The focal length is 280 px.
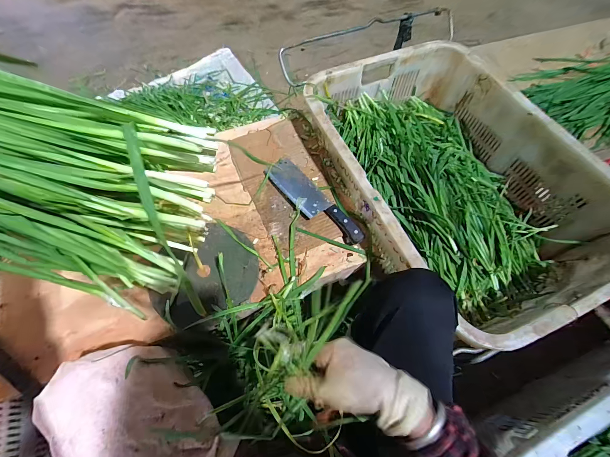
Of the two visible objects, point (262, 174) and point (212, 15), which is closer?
point (262, 174)

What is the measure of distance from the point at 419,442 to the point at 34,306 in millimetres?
661

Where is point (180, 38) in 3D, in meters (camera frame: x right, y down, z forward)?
(-0.567, -0.866, 1.271)

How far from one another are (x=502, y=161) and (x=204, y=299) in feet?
2.58

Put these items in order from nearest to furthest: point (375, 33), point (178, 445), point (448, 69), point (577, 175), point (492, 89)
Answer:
point (178, 445) < point (577, 175) < point (492, 89) < point (448, 69) < point (375, 33)

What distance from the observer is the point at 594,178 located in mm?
528

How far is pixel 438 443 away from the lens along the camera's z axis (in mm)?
267

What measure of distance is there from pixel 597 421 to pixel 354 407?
34.5cm

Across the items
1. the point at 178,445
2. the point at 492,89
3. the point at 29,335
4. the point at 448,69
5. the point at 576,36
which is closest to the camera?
the point at 178,445

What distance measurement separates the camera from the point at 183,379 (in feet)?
1.50

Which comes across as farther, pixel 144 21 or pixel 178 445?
pixel 144 21

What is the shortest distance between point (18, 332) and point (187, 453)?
0.39 meters

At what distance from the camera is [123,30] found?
4.064 feet

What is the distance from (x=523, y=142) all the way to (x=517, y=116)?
69 millimetres

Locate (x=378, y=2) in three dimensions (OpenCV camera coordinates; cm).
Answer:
(37.6, -115.3, 142.6)

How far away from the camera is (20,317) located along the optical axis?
507 mm

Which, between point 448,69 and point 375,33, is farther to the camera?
point 375,33

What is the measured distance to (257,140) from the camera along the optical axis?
68.9 cm

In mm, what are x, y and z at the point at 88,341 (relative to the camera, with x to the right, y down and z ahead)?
(-379, 198, 490)

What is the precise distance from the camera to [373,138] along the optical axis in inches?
26.70

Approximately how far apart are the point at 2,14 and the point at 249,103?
1.37 metres

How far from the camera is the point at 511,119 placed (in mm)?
651

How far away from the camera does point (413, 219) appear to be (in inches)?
24.82
